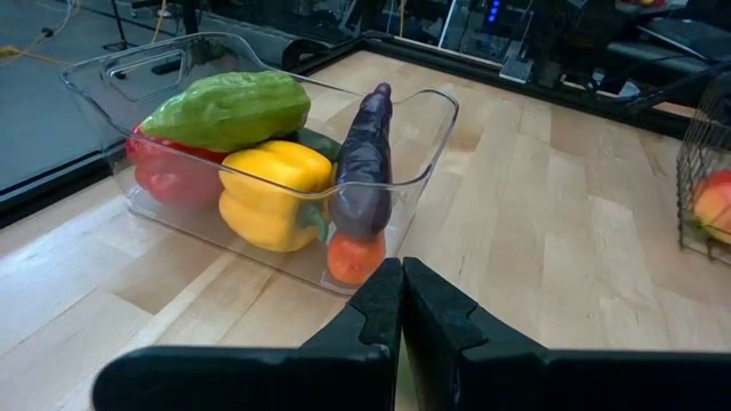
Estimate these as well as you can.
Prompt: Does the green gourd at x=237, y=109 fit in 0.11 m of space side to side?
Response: Yes.

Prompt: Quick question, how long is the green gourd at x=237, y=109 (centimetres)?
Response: I'd say 11.5 cm.

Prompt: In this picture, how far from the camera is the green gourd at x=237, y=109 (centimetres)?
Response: Somewhere near 23.6 cm.

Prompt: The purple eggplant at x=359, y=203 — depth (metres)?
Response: It's roughly 0.223 m from the lens.

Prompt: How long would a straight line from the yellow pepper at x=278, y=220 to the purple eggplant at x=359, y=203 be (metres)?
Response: Close to 0.059 m.

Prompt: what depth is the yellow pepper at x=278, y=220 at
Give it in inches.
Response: Roughly 9.6 in.

